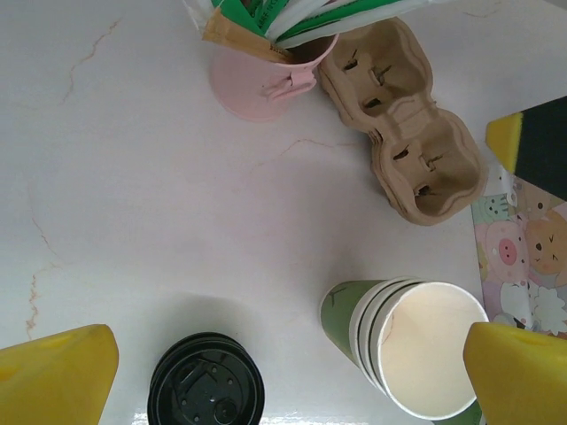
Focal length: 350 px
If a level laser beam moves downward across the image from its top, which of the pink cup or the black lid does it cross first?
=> The pink cup
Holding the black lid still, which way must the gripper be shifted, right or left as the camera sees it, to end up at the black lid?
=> Left
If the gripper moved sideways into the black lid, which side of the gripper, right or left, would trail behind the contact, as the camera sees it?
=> Right
